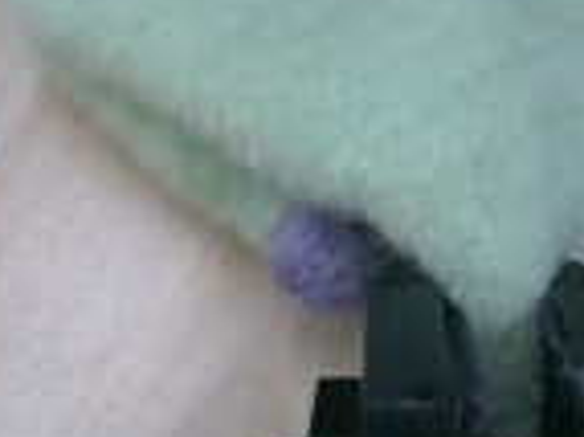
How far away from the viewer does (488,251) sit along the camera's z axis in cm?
8.3

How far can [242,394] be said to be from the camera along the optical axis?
0.405 ft

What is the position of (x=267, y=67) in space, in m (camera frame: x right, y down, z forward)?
(-0.002, -0.016, 0.098)

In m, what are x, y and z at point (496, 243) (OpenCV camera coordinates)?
(0.020, 0.002, 0.084)

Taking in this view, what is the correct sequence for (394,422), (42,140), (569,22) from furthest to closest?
(42,140) → (569,22) → (394,422)

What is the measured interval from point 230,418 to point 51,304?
3.0 cm

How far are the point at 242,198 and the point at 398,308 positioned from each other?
31 mm

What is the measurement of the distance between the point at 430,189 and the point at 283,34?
26 millimetres

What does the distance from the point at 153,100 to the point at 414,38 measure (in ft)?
0.100

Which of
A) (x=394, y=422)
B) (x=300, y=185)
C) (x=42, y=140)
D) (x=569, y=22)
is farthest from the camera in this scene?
(x=42, y=140)

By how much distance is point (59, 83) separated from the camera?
0.465 ft

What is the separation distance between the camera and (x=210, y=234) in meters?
0.133

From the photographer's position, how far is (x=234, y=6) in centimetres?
10.4

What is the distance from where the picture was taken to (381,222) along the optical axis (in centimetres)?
8.9

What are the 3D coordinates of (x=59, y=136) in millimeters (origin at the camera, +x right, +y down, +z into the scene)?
(-34, -12, 139)

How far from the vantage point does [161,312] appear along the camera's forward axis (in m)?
0.128

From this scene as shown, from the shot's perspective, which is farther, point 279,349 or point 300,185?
point 279,349

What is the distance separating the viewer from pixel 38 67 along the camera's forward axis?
5.66 inches

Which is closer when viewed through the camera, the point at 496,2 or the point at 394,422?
the point at 394,422

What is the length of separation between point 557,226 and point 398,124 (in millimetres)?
19

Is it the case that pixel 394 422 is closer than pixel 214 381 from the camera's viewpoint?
Yes

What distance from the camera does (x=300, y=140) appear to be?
0.304 feet
